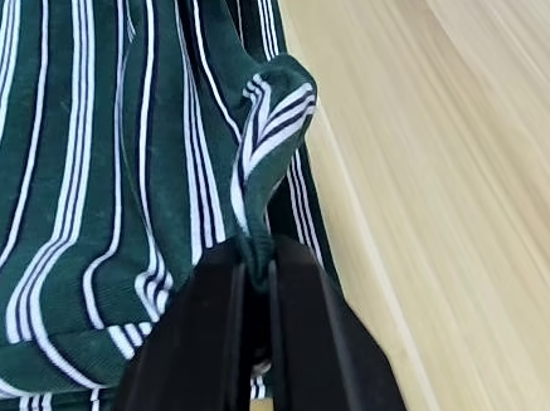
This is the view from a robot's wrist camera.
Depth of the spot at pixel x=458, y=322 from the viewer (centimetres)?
Roughly 19.3 centimetres.

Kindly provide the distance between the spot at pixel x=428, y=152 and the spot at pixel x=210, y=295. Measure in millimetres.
Roughly 211 millimetres.

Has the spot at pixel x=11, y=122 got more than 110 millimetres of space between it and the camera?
Yes.

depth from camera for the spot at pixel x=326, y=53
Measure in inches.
Roughly 10.2 inches.

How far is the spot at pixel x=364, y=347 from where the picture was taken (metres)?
Roughly 0.063 metres.

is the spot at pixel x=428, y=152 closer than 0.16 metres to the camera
No.

